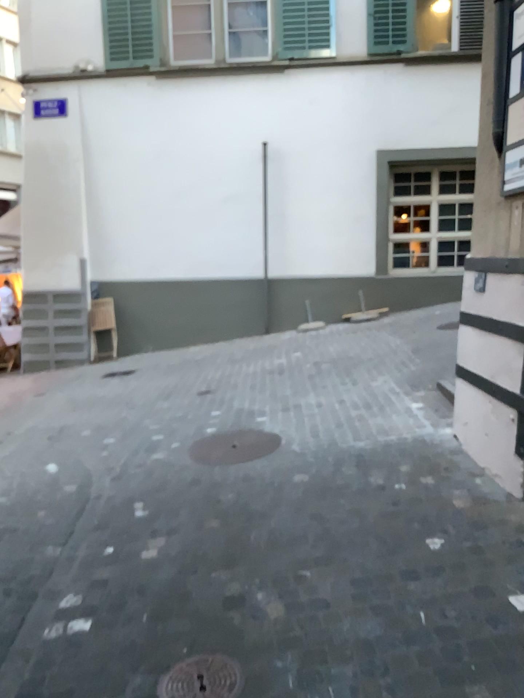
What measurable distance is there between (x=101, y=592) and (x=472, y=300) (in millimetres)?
2624

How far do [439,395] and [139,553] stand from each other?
3.01 metres

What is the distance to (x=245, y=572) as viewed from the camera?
265 cm

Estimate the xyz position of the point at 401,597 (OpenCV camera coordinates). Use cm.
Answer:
(56, 103, 236)

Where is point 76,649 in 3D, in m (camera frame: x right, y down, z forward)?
(-0.70, 1.17, 2.24)

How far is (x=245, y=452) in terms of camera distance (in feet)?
13.8

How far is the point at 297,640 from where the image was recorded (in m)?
2.17

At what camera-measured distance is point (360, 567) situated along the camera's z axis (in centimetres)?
260

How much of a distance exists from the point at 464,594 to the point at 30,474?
116 inches

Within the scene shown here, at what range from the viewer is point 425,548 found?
2688 mm

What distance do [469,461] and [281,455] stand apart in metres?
1.23

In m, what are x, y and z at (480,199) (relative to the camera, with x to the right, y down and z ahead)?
(1.28, -0.83, 3.44)

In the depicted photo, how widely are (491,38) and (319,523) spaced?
2751mm

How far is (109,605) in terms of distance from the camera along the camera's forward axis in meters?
2.50

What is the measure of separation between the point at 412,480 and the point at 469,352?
882 mm

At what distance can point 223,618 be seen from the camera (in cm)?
234

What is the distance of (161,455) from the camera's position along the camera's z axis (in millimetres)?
4395

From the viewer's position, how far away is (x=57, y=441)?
484 cm
